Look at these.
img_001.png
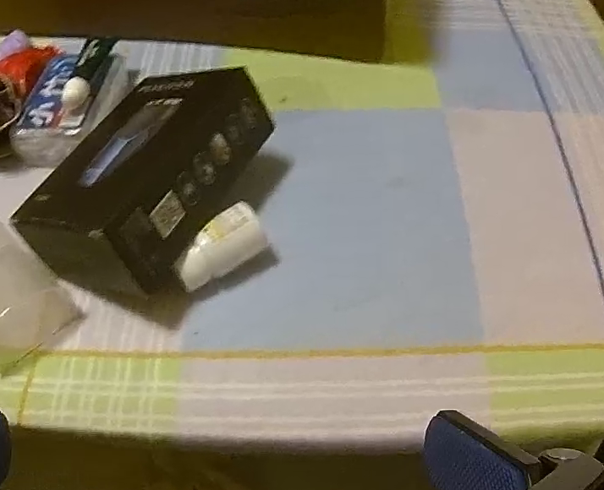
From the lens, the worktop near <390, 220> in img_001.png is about 0.345 meters away.
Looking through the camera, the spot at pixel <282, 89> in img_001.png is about 0.415 meters away.
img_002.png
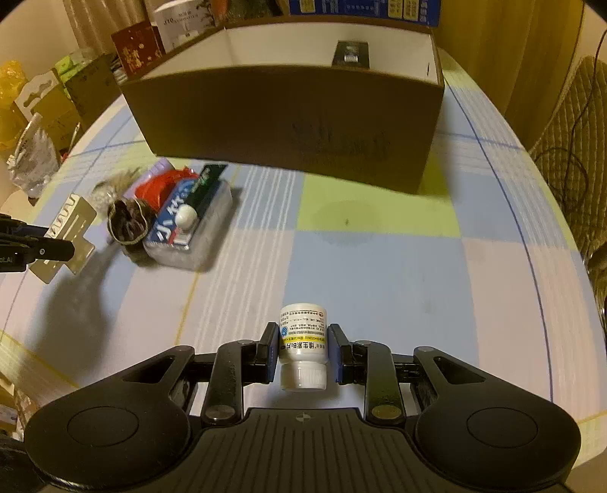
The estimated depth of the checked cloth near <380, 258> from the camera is 0.219 meters.
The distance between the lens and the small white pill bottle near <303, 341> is 0.127 meters.
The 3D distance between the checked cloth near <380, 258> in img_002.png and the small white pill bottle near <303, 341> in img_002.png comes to 0.117 meters.
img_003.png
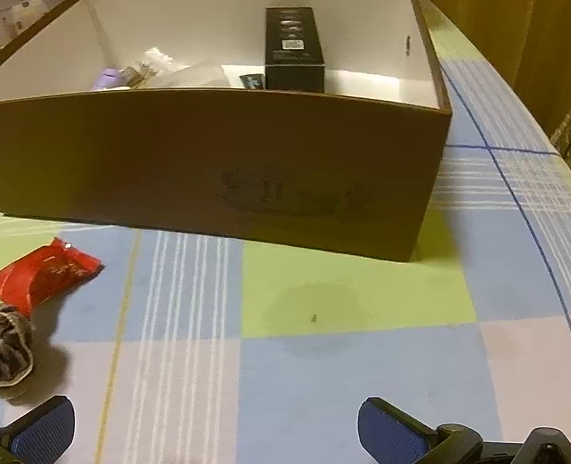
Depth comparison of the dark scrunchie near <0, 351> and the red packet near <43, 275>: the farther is the red packet.
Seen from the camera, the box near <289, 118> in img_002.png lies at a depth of 0.224 meters.
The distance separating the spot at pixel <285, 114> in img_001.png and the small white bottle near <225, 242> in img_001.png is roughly 0.127 meters.
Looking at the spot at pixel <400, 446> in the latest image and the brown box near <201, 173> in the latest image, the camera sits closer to the spot at pixel <400, 446> in the latest image.
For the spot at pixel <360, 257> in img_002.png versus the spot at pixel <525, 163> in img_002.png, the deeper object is the spot at pixel <525, 163> in img_002.png.
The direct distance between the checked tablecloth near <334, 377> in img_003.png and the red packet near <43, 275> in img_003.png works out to 0.189 meters.
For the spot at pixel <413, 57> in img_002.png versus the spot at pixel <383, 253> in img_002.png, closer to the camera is the spot at pixel <383, 253> in img_002.png.
